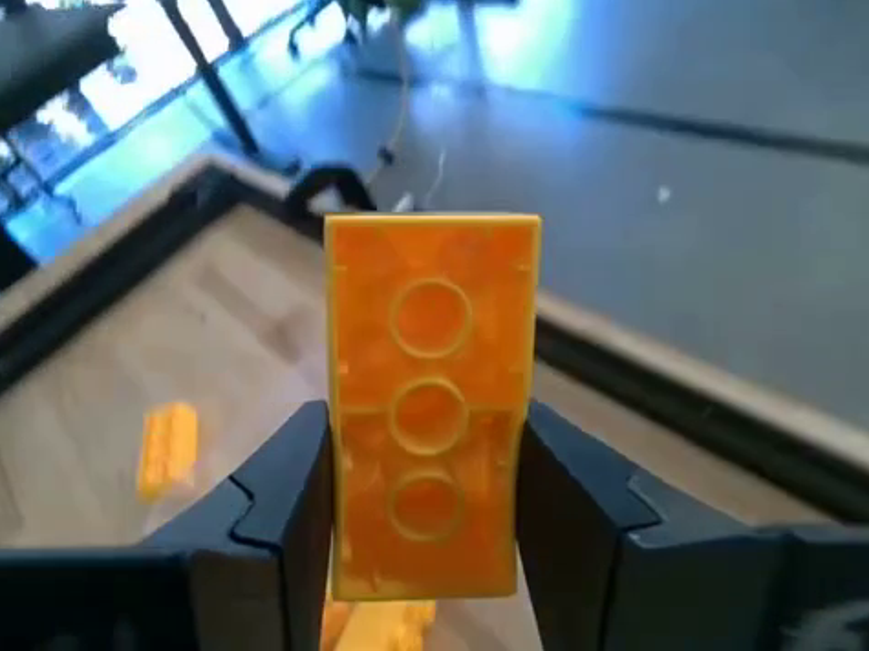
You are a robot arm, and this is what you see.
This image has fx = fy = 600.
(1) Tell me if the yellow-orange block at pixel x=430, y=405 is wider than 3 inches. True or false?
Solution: False.
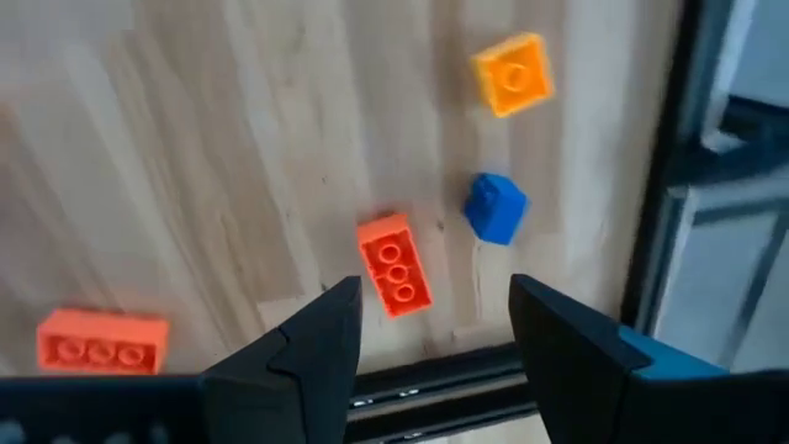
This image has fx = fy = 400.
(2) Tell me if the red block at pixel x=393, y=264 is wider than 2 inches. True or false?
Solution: False.
